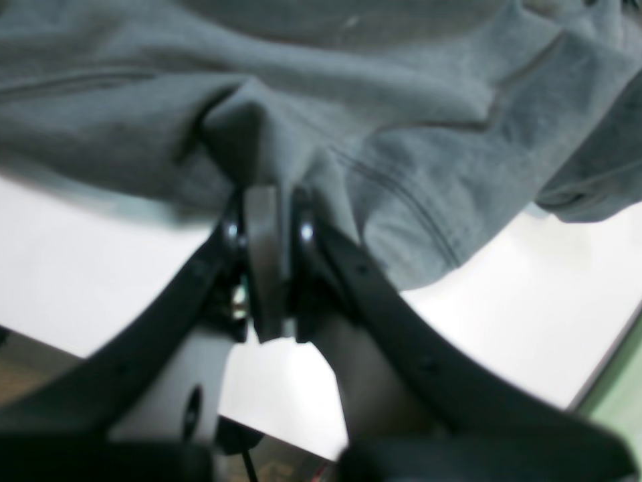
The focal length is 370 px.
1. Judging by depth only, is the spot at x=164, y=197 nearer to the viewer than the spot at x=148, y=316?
no
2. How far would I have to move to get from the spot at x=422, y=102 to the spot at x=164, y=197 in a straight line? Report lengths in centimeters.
approximately 11.0 cm
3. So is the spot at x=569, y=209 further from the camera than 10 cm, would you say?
yes
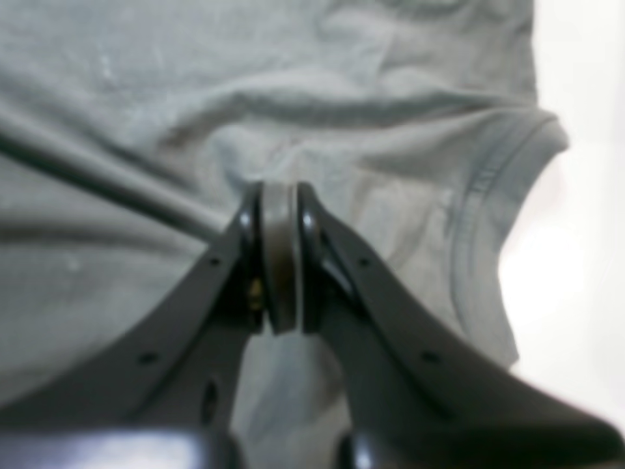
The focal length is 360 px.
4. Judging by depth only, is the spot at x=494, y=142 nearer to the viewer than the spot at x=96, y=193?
no
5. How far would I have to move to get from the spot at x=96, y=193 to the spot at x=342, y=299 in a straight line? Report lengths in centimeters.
approximately 12.5 cm
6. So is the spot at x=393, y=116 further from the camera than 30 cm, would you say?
no
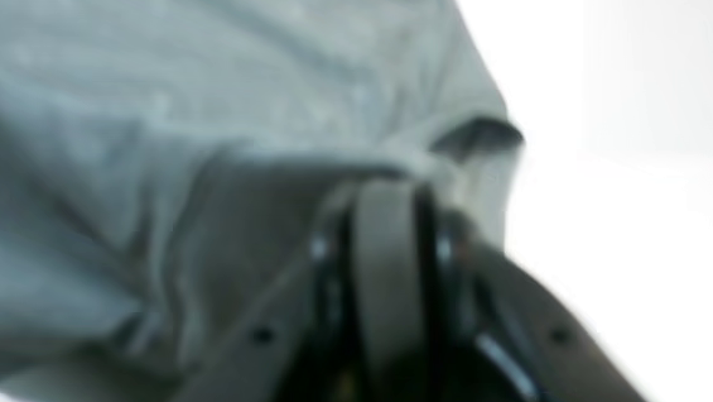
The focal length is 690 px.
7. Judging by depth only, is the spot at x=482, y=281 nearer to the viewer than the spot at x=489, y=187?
yes
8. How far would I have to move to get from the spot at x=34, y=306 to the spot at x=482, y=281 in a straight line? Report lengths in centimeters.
approximately 19.1 cm
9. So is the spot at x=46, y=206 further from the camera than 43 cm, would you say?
no
